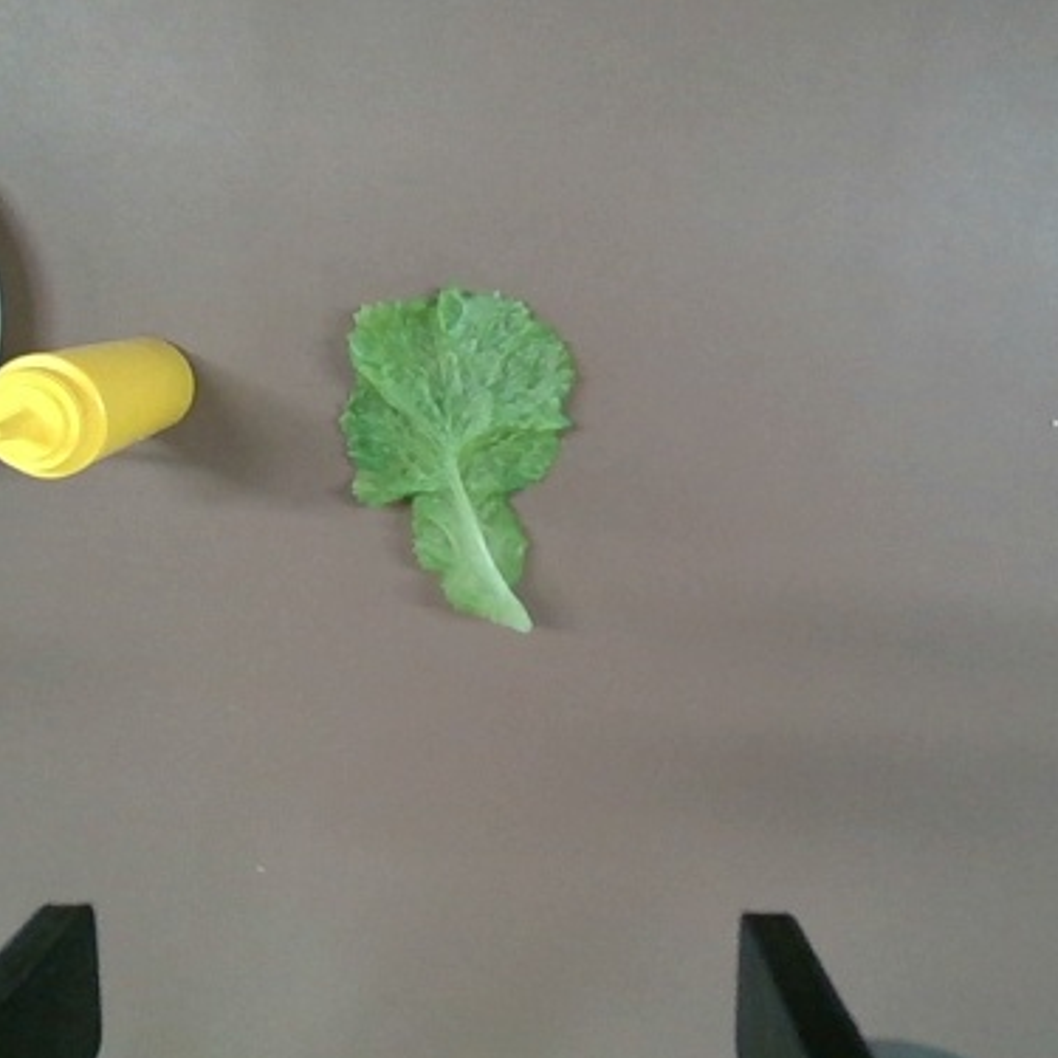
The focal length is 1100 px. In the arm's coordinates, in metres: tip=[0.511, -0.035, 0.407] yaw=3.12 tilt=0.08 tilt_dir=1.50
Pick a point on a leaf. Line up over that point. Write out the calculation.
Leaf: pixel (461, 421)
Spot straight below the gripper: (474, 510)
Gap right in the image ~ -0.006 m
Gap up in the image ~ 0.045 m
Image right, in the arm's axes = (cos(yaw), sin(yaw)) = (cos(3.12), sin(3.12)) = (-1.000, 0.022)
Image up, in the arm's axes = (-sin(yaw), cos(yaw)) = (-0.022, -1.000)
Move = gap right * image right + gap up * image up = -0.006 * (-1.000, 0.022) + 0.045 * (-0.022, -1.000) = (0.005, -0.045) m
New position = tip + move = (0.511, -0.035) + (0.005, -0.045) = (0.516, -0.080) m
Length of the move = sqrt(0.005**2 + (-0.045)**2) = 0.045 m
Lined up before moving (within 0.02 m)? 0.045 >= 0.02, so no
